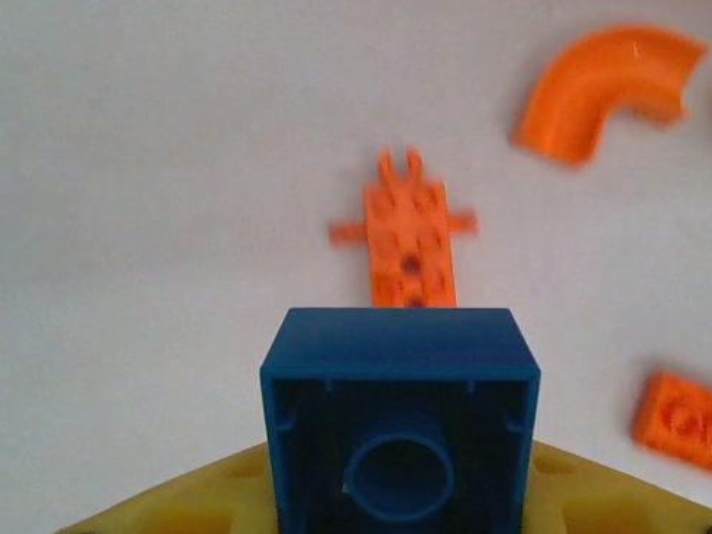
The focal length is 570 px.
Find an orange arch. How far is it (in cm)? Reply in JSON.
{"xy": [637, 68], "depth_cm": 23.6}
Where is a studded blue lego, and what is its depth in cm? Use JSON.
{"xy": [401, 408], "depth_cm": 7.2}
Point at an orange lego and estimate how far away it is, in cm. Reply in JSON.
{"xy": [704, 427], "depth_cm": 23.0}
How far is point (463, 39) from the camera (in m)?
0.24
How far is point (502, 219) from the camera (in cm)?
24.0
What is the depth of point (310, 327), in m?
0.08
